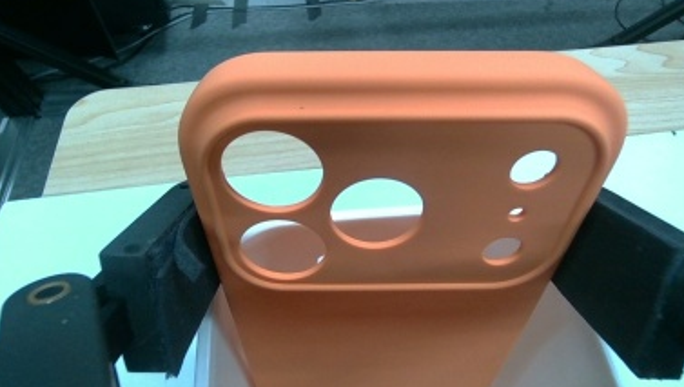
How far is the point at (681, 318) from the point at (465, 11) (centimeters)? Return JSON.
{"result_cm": 154.9}
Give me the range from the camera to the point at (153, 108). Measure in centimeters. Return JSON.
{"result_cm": 27.9}
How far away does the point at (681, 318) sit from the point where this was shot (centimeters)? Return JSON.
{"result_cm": 6.4}
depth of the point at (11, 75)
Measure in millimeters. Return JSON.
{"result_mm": 1033}
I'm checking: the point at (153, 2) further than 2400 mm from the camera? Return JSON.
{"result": false}
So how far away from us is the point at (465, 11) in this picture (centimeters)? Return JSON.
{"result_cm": 140.3}
